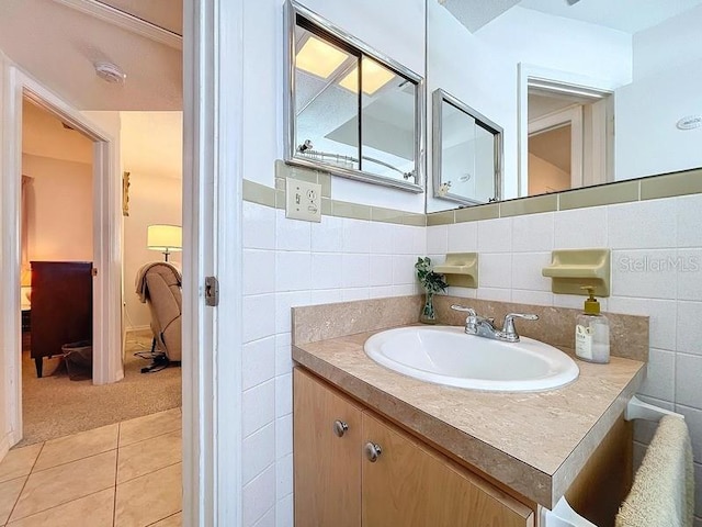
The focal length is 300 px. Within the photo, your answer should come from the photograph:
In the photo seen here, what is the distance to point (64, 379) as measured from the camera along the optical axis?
225 centimetres

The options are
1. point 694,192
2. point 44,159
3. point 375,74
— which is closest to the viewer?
point 694,192

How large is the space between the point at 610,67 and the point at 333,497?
132 cm

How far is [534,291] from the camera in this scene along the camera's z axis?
868 millimetres

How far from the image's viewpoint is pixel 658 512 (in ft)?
1.15

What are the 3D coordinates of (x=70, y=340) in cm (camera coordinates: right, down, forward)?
(-221, 61, 235)

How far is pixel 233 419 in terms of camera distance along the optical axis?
681 mm

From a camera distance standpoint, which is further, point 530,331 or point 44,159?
point 44,159

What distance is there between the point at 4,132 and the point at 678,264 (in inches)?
100

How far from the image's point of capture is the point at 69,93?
1705mm

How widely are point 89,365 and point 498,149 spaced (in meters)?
3.31

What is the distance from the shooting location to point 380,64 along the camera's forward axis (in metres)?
1.04

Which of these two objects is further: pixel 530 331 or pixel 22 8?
pixel 22 8

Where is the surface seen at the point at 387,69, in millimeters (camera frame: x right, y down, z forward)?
(131, -692, 1064)

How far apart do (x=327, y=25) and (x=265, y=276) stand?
2.48 ft

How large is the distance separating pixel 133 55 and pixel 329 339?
5.28 ft

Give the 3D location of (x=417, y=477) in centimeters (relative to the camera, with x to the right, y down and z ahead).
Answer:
(11, 34, 47)

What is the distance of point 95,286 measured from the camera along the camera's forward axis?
213cm

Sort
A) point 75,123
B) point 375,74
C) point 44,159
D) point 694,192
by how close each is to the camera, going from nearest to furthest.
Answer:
1. point 694,192
2. point 375,74
3. point 75,123
4. point 44,159

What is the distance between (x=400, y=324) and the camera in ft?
3.55

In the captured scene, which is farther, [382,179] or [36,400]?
[36,400]

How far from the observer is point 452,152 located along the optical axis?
1230mm

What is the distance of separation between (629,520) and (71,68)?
7.90 feet
